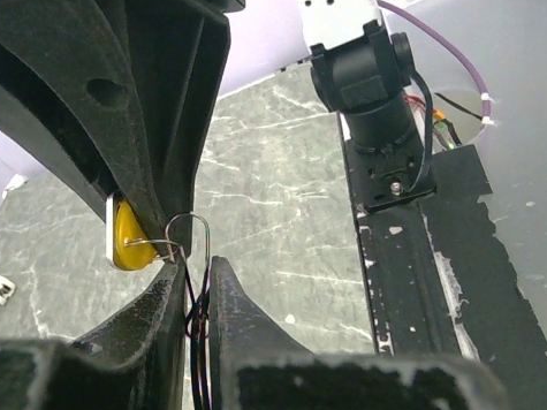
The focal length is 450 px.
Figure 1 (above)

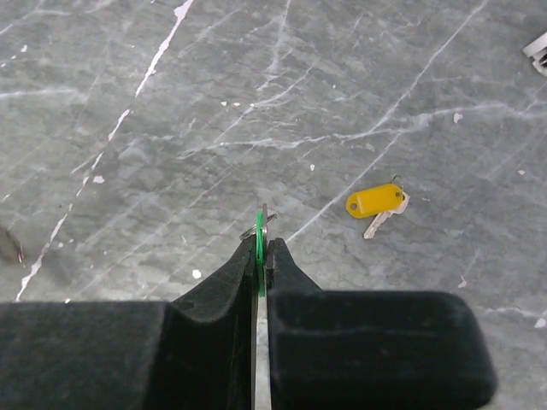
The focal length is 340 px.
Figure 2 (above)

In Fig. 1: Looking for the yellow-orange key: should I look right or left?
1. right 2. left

2. left

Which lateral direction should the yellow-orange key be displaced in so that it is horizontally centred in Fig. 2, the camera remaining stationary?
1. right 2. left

2. left

